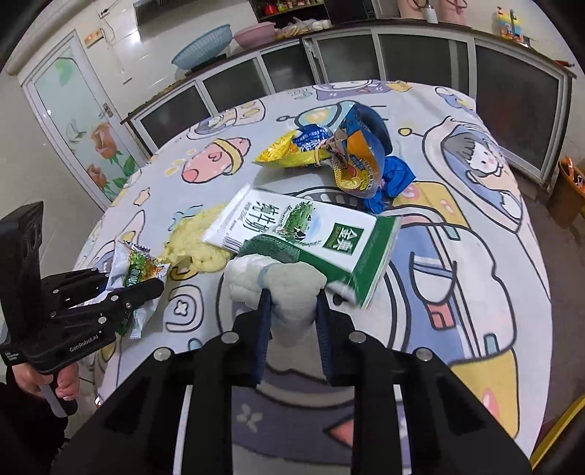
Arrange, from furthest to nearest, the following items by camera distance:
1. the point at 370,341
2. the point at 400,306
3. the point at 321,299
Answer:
the point at 400,306, the point at 321,299, the point at 370,341

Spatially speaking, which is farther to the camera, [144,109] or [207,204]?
[144,109]

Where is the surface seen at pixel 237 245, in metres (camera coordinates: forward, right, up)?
(0.202, -0.050, -0.008)

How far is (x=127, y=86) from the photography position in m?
1.176

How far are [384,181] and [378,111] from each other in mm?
234

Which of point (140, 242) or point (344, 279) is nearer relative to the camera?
point (344, 279)

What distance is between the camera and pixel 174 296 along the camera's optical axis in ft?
0.692

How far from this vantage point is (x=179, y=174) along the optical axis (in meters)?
0.401

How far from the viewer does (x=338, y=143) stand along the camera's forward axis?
0.202 metres

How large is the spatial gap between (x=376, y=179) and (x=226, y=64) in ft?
5.061

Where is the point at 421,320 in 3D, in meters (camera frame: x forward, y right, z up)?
(0.134, 0.093, -0.059)

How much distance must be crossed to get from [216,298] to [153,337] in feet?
0.287

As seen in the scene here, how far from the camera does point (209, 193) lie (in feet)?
1.034

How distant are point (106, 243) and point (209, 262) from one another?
319 millimetres

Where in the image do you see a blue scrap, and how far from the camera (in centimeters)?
(391, 183), 19.4 centimeters

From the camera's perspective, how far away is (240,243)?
202 millimetres

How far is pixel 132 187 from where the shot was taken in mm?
456

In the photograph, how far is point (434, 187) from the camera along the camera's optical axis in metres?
0.200
